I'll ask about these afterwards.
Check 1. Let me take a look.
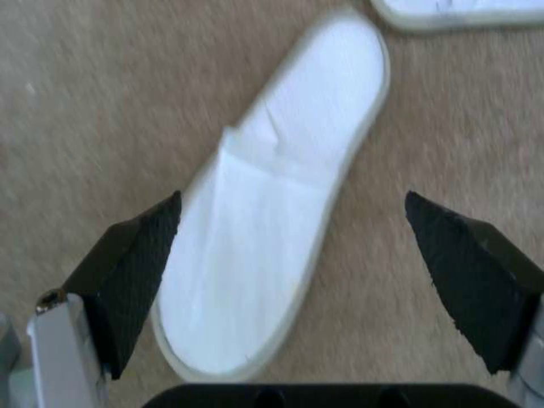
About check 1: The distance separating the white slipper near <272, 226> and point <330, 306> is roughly 6.6 cm.
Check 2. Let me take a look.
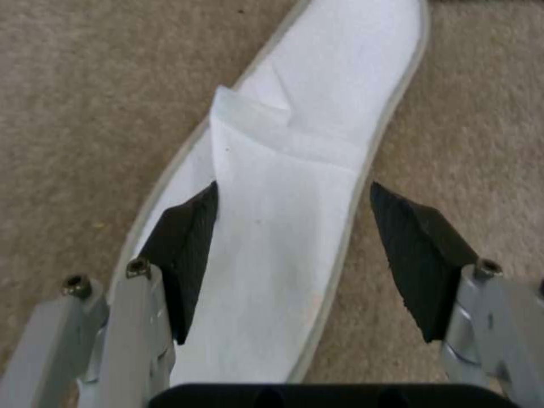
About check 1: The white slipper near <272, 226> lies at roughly 18.8 cm from the camera.
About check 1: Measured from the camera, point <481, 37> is 25.8 cm away.
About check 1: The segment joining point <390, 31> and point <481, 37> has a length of 9.1 cm.
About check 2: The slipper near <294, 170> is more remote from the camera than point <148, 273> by 8.6 cm.
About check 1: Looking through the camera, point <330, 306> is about 20.7 cm away.
